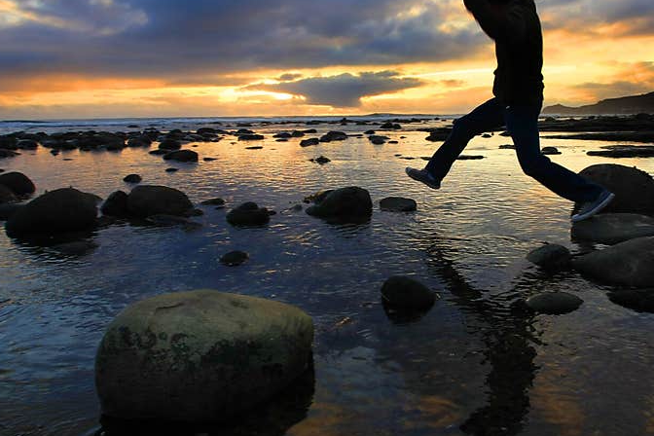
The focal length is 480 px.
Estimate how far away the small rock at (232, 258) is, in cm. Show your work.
Endpoints: (219, 260), (248, 257)
True size ≈ 31.5 cm
Size in the image = √((248 - 219)² + (260 - 257)²) = 29 px
Depth = focal length × true size / size in the image = 480 × 31.5 / 29 = 521.4 cm
